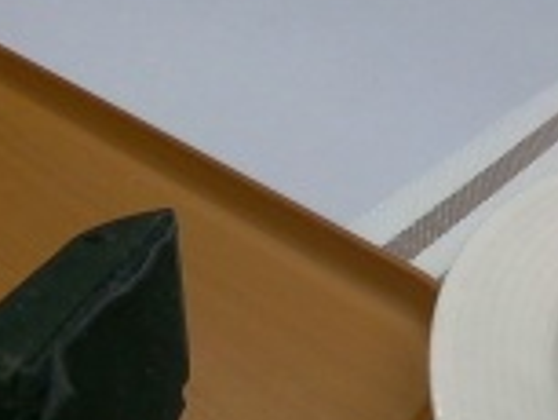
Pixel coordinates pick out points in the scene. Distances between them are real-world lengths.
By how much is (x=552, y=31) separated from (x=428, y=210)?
18.3cm

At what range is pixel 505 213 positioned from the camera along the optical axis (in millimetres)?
214

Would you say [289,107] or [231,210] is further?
[289,107]

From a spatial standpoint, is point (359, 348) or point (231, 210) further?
point (231, 210)

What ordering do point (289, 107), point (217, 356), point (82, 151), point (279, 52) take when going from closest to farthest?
point (217, 356) → point (82, 151) → point (289, 107) → point (279, 52)

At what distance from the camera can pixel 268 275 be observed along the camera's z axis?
0.789ft

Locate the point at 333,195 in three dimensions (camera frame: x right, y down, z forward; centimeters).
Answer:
(2.0, -0.5, 28.1)

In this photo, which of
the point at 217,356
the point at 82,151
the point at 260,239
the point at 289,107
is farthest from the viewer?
the point at 289,107

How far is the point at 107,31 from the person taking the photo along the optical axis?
38.9 cm

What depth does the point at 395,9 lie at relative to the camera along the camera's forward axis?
418mm

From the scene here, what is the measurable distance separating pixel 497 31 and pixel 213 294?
9.45 inches

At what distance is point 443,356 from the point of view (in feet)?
0.56

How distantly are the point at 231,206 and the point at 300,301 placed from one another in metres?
0.05

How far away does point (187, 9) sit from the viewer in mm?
410

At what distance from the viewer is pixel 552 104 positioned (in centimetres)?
33.7

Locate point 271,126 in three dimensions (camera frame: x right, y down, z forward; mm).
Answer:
(-2, -33, 319)

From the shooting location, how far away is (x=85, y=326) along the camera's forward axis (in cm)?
6.5

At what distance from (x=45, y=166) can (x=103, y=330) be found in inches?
9.10

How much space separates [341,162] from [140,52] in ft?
0.40

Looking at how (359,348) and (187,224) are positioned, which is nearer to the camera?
(359,348)

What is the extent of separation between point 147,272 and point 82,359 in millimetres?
13

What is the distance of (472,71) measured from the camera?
362 mm

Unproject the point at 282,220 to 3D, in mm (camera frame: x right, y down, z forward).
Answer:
(2, 3, 253)
